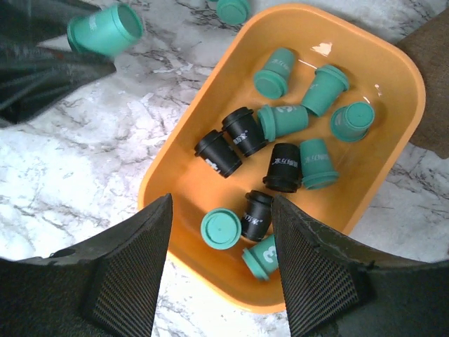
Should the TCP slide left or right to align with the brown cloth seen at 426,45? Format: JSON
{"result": "right"}
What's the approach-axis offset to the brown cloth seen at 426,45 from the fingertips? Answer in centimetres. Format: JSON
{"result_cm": 14.5}
